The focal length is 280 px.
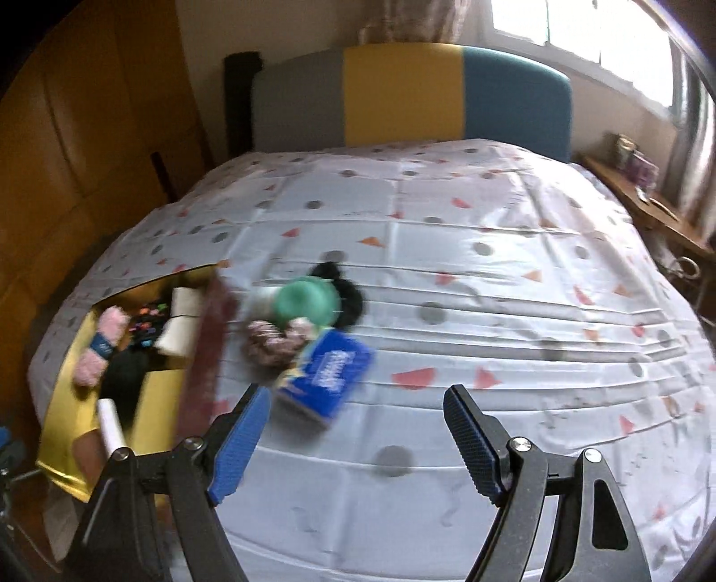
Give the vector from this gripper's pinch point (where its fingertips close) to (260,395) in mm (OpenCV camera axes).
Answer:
(-40, -3, -25)

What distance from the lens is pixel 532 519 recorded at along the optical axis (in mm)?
39

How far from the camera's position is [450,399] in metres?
0.10

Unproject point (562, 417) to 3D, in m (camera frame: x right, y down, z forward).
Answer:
(0.191, 0.097, 0.188)

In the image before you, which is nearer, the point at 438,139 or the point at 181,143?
the point at 438,139

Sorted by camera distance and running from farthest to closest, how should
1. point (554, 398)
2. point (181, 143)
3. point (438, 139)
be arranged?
point (181, 143)
point (438, 139)
point (554, 398)

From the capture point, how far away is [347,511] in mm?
164

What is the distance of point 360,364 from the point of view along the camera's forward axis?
0.724 feet

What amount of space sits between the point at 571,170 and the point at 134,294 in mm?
926

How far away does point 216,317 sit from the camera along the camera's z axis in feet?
0.85

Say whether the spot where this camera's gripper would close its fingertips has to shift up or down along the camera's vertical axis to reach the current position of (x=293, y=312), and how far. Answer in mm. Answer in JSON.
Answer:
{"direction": "up", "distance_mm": 37}

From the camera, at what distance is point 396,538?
0.15 meters

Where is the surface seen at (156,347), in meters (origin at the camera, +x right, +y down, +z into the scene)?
(-0.197, 0.034, 0.219)

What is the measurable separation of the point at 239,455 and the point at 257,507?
0.14 meters

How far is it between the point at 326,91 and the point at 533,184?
0.70 metres

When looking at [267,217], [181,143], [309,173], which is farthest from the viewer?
[181,143]

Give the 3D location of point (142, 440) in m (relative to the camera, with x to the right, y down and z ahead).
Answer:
(-0.189, 0.112, 0.168)

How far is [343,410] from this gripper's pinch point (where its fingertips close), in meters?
0.10

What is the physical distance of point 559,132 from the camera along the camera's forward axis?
0.54 m

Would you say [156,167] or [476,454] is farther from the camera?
[156,167]

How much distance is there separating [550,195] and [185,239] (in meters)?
0.69

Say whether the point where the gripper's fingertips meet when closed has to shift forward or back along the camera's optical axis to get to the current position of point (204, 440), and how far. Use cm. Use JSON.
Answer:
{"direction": "back", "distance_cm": 5.7}

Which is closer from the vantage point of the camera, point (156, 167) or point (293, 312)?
point (293, 312)

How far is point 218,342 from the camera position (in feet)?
0.84

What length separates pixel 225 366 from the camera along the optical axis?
25.3 centimetres

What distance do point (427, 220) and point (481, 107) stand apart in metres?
0.57

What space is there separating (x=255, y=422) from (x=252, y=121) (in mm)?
1094
